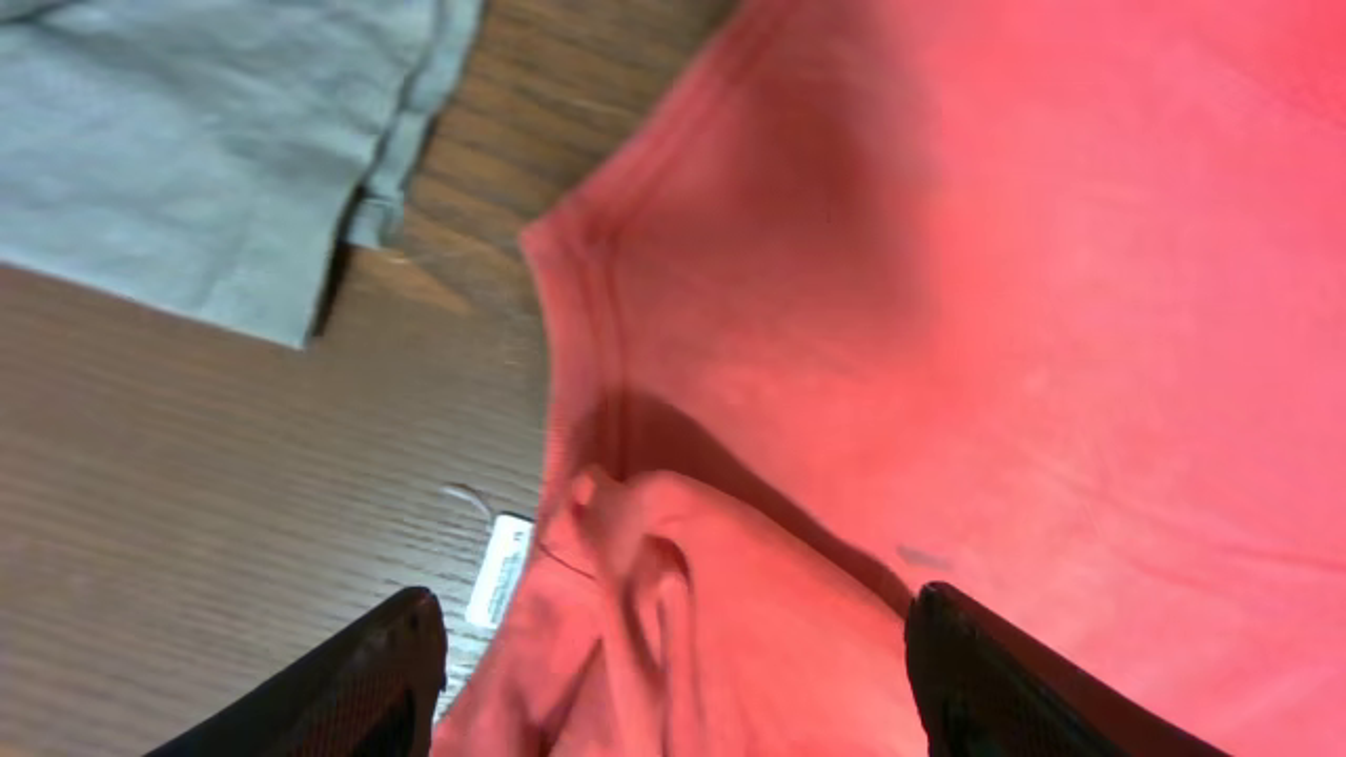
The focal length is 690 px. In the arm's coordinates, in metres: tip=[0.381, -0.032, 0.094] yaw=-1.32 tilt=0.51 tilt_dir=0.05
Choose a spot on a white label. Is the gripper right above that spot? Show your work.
White label: at (512, 533)
Where the gripper would land: (640, 524)
Error right in the image: about -0.035 m
Error up in the image: about -0.007 m
Image right, in the arm's axes = (cos(yaw), sin(yaw)) = (cos(-1.32), sin(-1.32)) = (0.248, -0.969)
Image up, in the arm's axes = (-sin(yaw), cos(yaw)) = (0.969, 0.248)
Move = error right * image right + error up * image up = -0.035 * (0.248, -0.969) + (-0.007) * (0.969, 0.248) = (-0.015, 0.032) m
Goal = tip + move = (0.381, -0.032) + (-0.015, 0.032) = (0.366, 0.000) m
Distance to move = sqrt((-0.015)^2 + 0.032^2) = 0.035 m
Lined up (within 0.02 m)? 0.035 >= 0.02, so no
